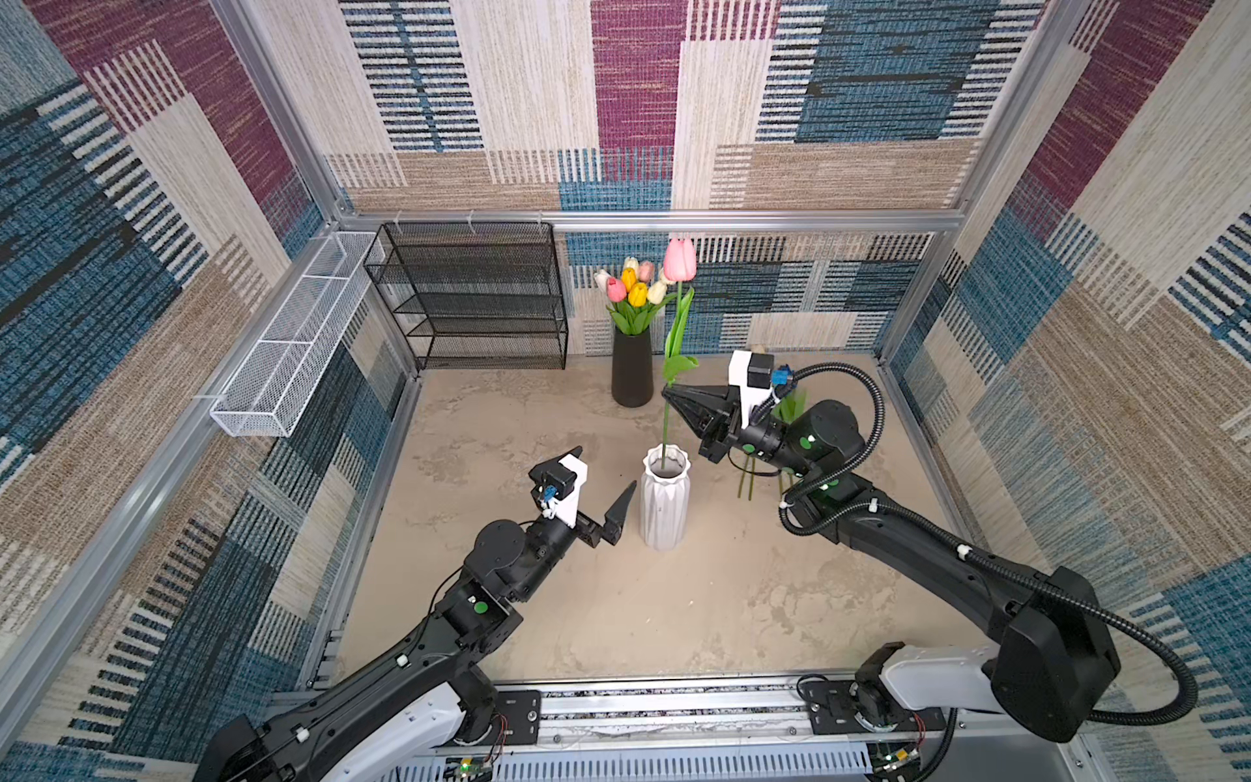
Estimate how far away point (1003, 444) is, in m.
0.899
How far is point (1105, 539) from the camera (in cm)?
70.2
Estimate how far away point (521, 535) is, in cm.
54.8
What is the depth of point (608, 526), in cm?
64.1
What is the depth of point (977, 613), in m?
0.467
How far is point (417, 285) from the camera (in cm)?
108.6
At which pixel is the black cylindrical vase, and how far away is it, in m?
(632, 376), 1.124 m
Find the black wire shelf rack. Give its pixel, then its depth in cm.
(466, 296), 113.1 cm
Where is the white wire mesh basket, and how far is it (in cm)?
(337, 280), 89.2 cm
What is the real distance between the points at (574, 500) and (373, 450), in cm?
70.2
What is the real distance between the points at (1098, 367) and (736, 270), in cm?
63.9
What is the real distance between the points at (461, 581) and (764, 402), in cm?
42.6
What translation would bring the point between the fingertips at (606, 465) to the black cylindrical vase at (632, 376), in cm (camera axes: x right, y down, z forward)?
3.7, -15.2, 42.1
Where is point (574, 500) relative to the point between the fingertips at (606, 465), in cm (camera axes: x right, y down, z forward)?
-3.3, 2.9, -10.6
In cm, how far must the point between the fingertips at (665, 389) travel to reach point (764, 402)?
12.8
